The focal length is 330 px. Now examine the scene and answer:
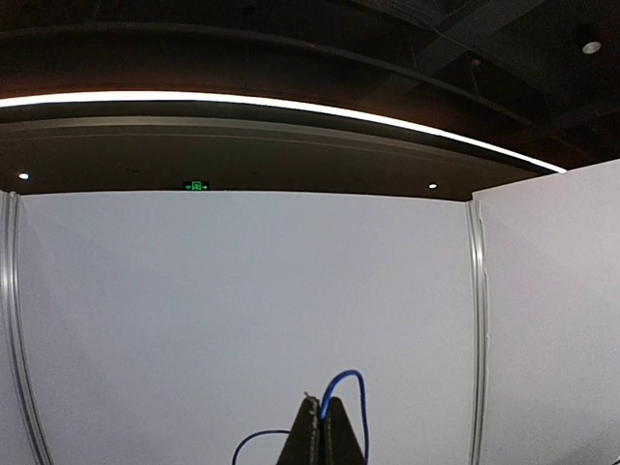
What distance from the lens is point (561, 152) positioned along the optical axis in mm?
3673

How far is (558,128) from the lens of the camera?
308.2cm

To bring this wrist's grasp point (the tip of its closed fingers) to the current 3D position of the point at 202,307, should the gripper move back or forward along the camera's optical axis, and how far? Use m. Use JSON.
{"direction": "forward", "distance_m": 0.524}

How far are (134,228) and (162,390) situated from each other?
33.1cm

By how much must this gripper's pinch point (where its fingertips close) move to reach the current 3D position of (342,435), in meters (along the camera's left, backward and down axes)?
(-0.005, 0.023, -0.006)

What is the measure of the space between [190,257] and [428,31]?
2409 millimetres

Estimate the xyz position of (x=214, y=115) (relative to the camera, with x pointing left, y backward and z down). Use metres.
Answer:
(0.856, -2.469, -1.046)

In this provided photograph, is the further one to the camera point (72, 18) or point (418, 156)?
point (418, 156)

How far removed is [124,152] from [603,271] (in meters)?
3.297

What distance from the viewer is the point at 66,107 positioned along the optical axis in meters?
1.753

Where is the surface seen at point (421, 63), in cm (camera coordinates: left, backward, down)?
(-83.4, -226.5, -143.8)

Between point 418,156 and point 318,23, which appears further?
point 418,156

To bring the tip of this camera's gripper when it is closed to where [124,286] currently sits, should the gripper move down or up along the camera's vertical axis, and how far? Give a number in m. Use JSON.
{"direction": "down", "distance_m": 0.032}

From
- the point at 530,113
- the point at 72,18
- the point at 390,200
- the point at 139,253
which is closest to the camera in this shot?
the point at 139,253

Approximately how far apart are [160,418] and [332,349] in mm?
413

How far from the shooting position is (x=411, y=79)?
8.157 feet

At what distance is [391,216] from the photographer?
32.77 inches

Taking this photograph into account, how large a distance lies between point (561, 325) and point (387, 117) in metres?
2.333

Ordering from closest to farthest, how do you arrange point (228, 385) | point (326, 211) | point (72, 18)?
point (228, 385), point (326, 211), point (72, 18)

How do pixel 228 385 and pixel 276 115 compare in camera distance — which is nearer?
pixel 228 385

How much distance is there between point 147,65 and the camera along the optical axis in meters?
2.029

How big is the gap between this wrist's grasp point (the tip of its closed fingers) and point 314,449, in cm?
2.7

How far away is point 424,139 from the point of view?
3.421 m

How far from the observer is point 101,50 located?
6.106ft

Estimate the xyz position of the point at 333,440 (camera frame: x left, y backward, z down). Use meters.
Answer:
(-0.004, -0.068, 0.047)

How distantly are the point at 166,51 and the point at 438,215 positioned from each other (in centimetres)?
241.9

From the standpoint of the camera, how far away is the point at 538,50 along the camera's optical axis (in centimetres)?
212.2
